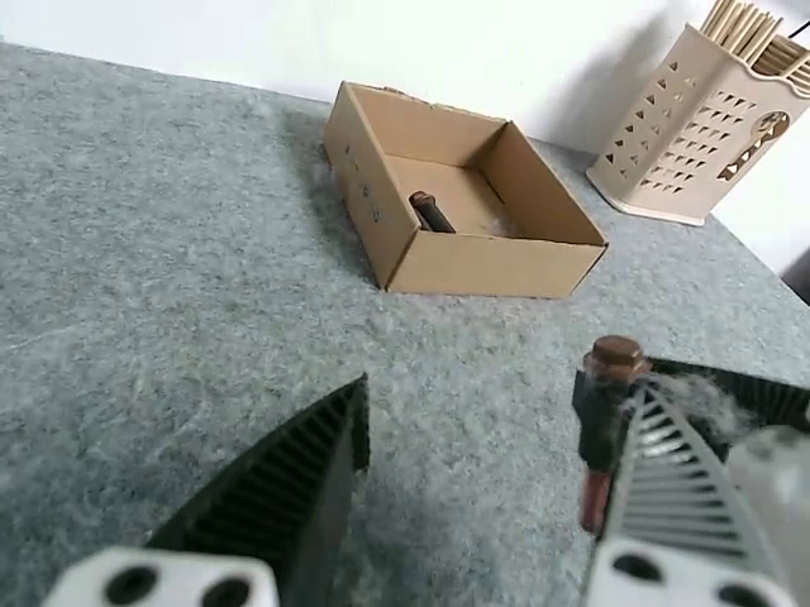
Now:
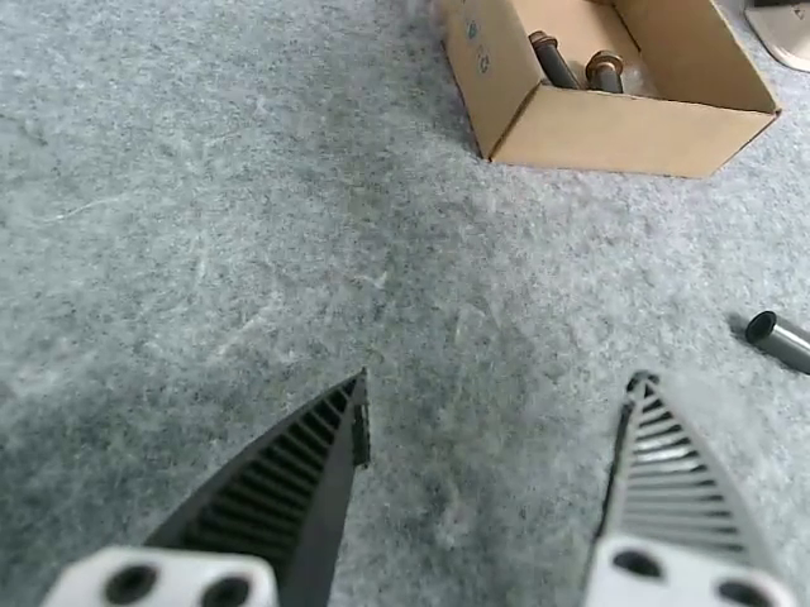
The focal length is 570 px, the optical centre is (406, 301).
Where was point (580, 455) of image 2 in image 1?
[478, 528]
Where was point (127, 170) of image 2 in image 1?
[73, 307]
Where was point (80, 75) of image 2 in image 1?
[34, 232]
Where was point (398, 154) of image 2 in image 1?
[309, 288]
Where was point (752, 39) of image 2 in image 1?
[594, 193]
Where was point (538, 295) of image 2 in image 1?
[433, 396]
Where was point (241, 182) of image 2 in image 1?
[174, 314]
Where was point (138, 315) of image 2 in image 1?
[81, 426]
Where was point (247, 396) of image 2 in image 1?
[179, 492]
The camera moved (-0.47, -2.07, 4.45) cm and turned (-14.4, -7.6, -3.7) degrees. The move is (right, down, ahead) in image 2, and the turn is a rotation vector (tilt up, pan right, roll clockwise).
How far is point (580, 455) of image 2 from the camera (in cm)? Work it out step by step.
Same point in image 1: (478, 528)
Lens distortion: small
With the camera's turn undone = (478, 528) rotated by (14.4, 7.6, 3.7) degrees = (540, 384)
Parallax in y = 384 − 455 = -71 px
Pixels from centre = 384 − 301 = 83 px
Depth = (focal length × move down − pixels from centre × move ahead) / parallax = (570 × (-2.07) − 83 × 4.45) / (-71) = (-1179.9 − 369.35) / (-71) = -1549.25 / (-71) = 21.8 cm
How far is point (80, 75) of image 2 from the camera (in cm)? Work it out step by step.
Same point in image 1: (34, 232)
Lens distortion: small
With the camera's turn undone = (34, 232) rotated by (14.4, 7.6, 3.7) degrees = (123, 68)
Parallax in x = 123 − 80 = 43 px
Pixels from centre = 123 − 406 = -283 px
Depth = (focal length × move right − pixels from centre × move ahead) / parallax = (570 × (-0.47) − (-283) × 4.45) / 43 = (-267.9 − (-1259.35)) / 43 = 991.45 / 43 = 23.1 cm
